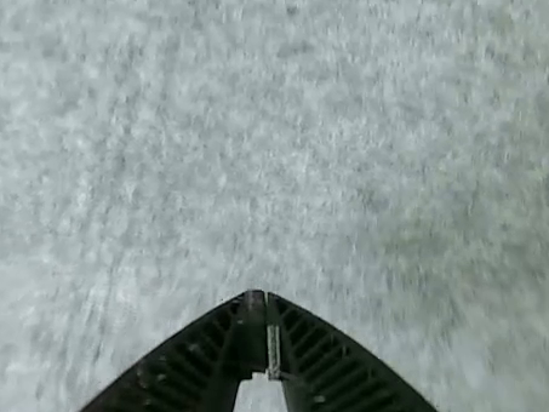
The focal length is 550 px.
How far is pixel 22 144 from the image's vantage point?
204 mm

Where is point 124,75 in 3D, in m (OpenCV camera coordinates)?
(-0.055, -0.047, 0.203)

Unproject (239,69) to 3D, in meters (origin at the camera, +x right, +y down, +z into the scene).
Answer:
(-0.013, -0.050, 0.202)

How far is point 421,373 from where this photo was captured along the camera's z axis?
0.646ft

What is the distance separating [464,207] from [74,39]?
154 millimetres

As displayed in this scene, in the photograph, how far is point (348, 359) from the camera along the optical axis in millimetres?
106

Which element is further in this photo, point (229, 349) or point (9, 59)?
point (9, 59)

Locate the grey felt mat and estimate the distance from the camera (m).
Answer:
[313,91], 0.201 m

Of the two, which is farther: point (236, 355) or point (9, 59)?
point (9, 59)

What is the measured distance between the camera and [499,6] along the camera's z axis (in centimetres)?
20.1

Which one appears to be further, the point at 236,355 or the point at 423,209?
the point at 423,209

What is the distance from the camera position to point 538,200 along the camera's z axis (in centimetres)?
19.8

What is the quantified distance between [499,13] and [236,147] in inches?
4.22

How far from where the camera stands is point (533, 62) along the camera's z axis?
0.200 meters

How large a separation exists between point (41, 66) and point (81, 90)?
17mm

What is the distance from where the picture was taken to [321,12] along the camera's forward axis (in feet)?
0.663

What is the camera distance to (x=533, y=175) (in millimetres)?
199

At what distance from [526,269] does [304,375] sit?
0.128m
